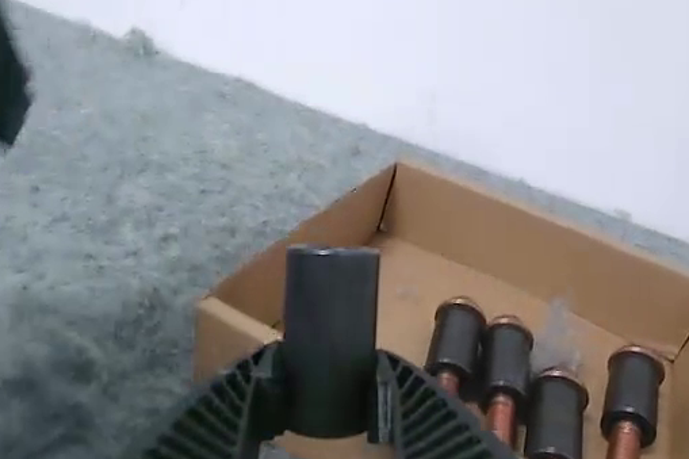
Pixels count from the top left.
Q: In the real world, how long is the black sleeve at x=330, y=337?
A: ~3.6 cm
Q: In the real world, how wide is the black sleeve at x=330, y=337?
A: ~1.8 cm
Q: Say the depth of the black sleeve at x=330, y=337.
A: ~11.3 cm
